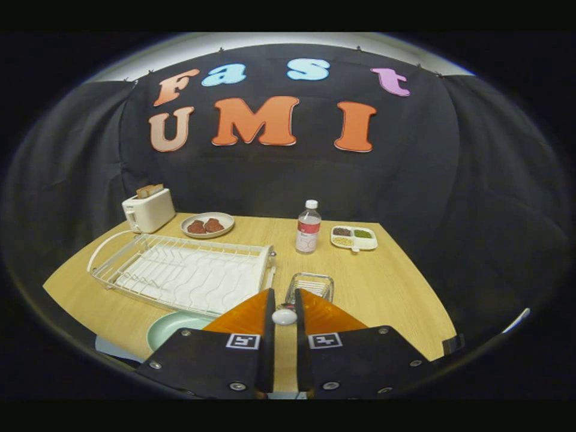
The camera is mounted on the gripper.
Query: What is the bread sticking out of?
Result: Toaster
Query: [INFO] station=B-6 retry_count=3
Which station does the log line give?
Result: Station B-6
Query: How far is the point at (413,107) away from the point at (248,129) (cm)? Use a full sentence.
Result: In the real scene, the point at (413,107) and the point at (248,129) are separated by 67.4 centimeters, point to point.
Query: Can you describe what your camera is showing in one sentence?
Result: My gripper is over a wooden table holding several kitchen items, with a black curtain behind it that has colorful letters on it.
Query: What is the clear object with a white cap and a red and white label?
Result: Bottle
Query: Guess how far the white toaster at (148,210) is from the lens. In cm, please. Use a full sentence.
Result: Seen from the camera, the white toaster at (148,210) lies at a depth of 56.0 centimeters.
